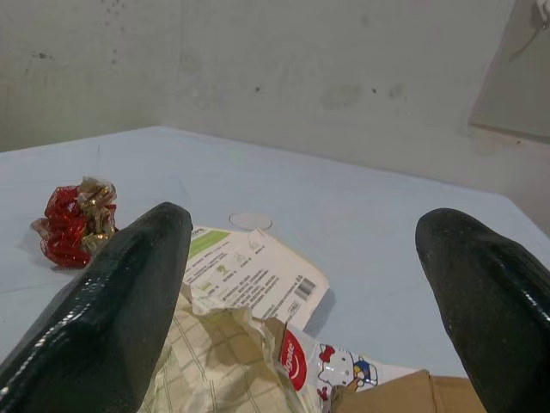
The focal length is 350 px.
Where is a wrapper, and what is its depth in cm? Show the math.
Pixel: (77, 225)
Endpoints: (45, 256), (109, 183)
Size in pixels = √((109 - 45)² + (256 - 183)²) = 97 px
Physical size ≈ 7.2 cm
Depth = focal length · physical size / size in pixels = 350 · 7.2 / 97 = 26.0 cm
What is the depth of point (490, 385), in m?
0.072
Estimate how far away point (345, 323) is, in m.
0.257
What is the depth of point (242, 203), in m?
0.443
